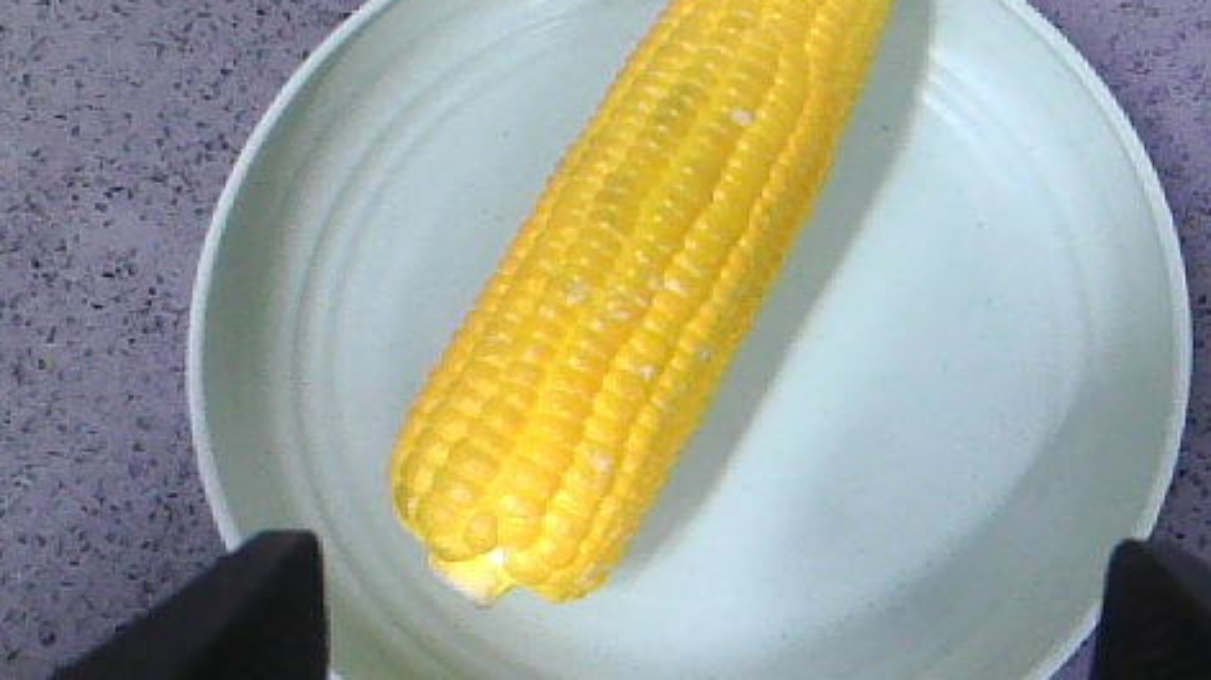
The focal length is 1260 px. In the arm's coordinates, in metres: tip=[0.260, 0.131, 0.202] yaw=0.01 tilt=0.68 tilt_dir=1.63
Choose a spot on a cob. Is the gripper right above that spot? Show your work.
Cob: at (558, 409)
Spot straight below the gripper: (729, 667)
Error right in the image ~ -0.030 m
Error up in the image ~ 0.041 m
Image right, in the arm's axes = (cos(yaw), sin(yaw)) = (cos(0.01), sin(0.01)) = (1.000, 0.010)
Image up, in the arm's axes = (-sin(yaw), cos(yaw)) = (-0.010, 1.000)
Move = error right * image right + error up * image up = -0.030 * (1.000, 0.010) + 0.041 * (-0.010, 1.000) = (-0.030, 0.041) m
New position = tip + move = (0.260, 0.131) + (-0.030, 0.041) = (0.230, 0.172) m
Distance to move = sqrt((-0.030)**2 + 0.041**2) = 0.051 m
Lined up (within 0.02 m)? 0.051 >= 0.02, so no
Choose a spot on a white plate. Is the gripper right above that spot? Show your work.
White plate: at (860, 570)
Spot straight below the gripper: (729, 667)
Error right in the image ~ 0.026 m
Error up in the image ~ 0.019 m
Image right, in the arm's axes = (cos(yaw), sin(yaw)) = (cos(0.01), sin(0.01)) = (1.000, 0.010)
Image up, in the arm's axes = (-sin(yaw), cos(yaw)) = (-0.010, 1.000)
Move = error right * image right + error up * image up = 0.026 * (1.000, 0.010) + 0.019 * (-0.010, 1.000) = (0.026, 0.019) m
New position = tip + move = (0.260, 0.131) + (0.026, 0.019) = (0.286, 0.150) m
Distance to move = sqrt(0.026**2 + 0.019**2) = 0.032 m
Lined up (within 0.02 m)? 0.032 >= 0.02, so no
